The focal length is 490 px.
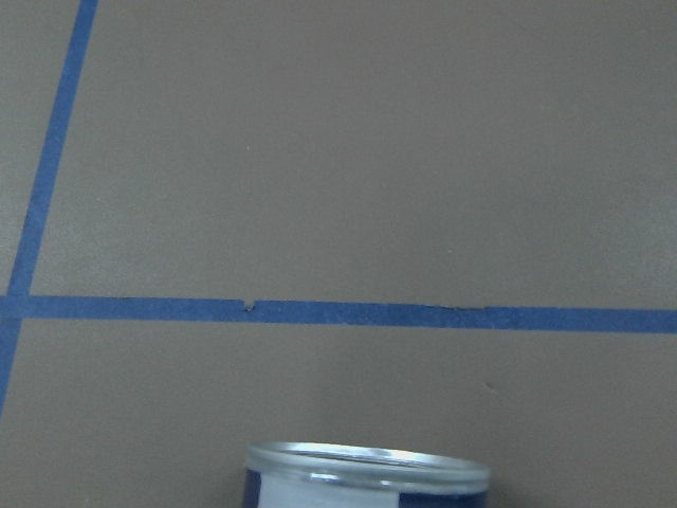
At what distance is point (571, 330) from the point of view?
20.7cm

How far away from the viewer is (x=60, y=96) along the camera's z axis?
250 mm

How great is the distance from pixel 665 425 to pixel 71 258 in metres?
0.261

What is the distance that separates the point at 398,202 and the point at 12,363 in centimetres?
18.2

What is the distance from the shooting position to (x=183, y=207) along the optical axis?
229mm

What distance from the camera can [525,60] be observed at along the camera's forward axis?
9.92 inches

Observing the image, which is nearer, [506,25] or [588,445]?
[588,445]

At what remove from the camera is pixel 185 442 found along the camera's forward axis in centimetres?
19.6

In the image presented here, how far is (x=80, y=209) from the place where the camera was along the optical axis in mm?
230

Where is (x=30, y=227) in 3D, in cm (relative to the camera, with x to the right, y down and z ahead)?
(-14.3, -1.3, 22.8)

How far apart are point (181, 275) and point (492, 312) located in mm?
137

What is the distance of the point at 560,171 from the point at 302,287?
0.132m

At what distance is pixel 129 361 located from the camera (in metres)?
0.207

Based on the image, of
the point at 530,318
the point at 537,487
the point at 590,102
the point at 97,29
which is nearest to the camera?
the point at 537,487

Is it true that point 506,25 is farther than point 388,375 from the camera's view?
Yes

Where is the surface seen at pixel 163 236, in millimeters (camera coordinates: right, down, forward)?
(-80, -9, 225)

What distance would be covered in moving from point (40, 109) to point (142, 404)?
160 mm

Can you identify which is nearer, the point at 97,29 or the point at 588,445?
the point at 588,445

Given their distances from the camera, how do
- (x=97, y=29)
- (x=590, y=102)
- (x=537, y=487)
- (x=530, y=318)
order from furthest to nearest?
(x=97, y=29)
(x=590, y=102)
(x=530, y=318)
(x=537, y=487)

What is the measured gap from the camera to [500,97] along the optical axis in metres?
0.245

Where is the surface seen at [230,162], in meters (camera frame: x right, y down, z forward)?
(-0.052, -0.045, 0.237)

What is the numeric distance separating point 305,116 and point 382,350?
0.120 metres

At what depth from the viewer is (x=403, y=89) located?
0.248m
